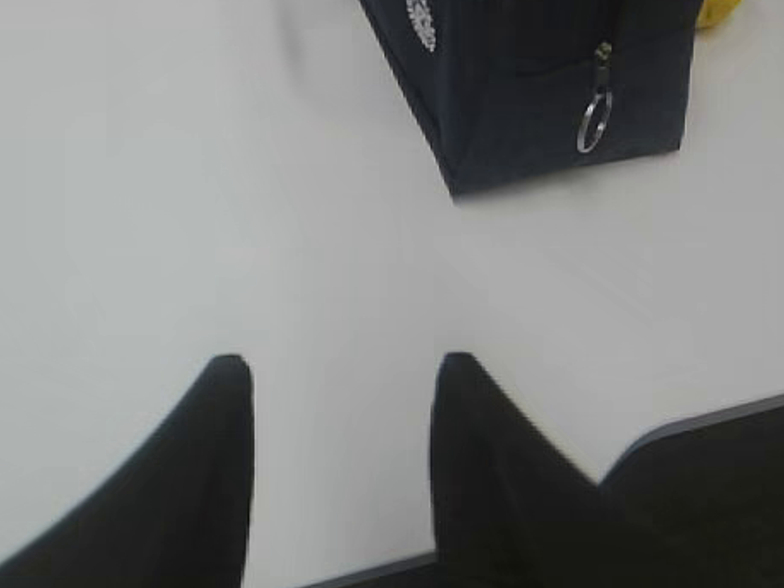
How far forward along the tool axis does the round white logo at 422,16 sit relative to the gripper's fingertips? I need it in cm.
About 30.9 centimetres
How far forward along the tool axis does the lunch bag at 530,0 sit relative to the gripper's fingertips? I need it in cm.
About 23.4 centimetres
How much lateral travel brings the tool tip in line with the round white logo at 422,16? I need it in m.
0.042 metres to the right
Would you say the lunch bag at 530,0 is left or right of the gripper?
Right
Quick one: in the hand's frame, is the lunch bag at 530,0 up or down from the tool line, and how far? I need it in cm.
2.8 centimetres up
